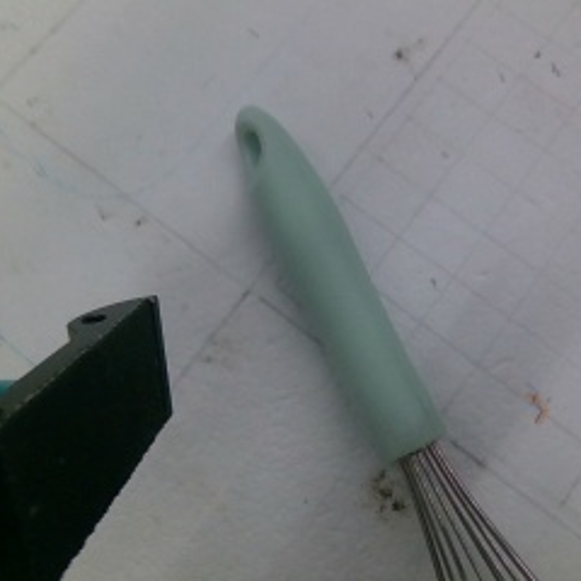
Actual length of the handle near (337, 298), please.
12.9 centimeters

